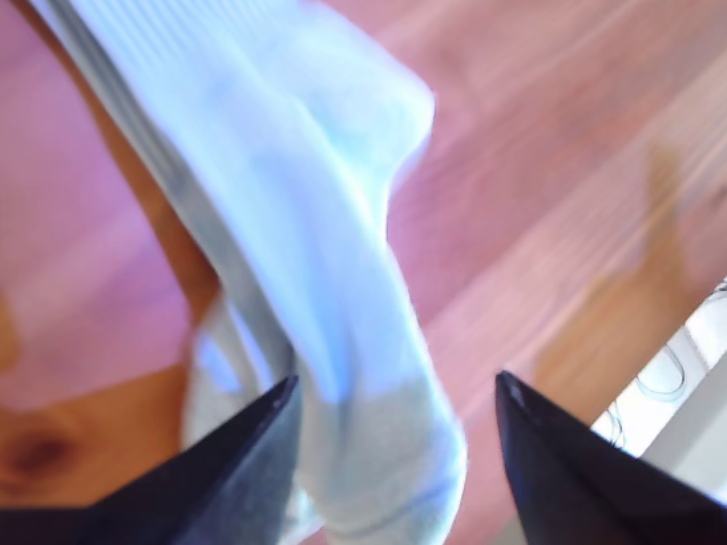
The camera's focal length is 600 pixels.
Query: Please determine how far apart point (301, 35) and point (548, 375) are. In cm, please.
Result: Around 15.8 cm.
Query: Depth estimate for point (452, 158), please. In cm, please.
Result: About 21.8 cm.
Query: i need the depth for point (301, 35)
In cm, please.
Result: Approximately 17.2 cm.
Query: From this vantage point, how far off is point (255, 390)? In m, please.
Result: The depth is 0.166 m.
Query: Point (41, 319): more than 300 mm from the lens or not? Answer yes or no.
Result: No.
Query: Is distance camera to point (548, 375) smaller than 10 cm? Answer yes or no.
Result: No.
